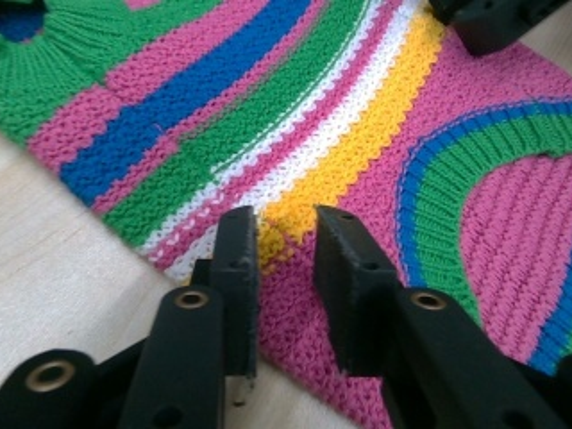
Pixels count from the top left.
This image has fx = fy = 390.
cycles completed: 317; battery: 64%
Does pixel 340,308 sit beyond the 50 millimetres mark from the camera?
=> Yes.
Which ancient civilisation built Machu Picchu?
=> The Inca civilisation
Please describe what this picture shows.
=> A black gripper is positioned over a multicoloured knitted item lying on a pale, wood-like surface.
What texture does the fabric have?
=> A knitted texture
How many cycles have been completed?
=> A total of 317 cycles have been completed.
Which is farther away in this picture, pixel 4,354 or the sweater at 338,134?
=> sweater at 338,134
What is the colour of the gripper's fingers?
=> The gripper's fingers are black.
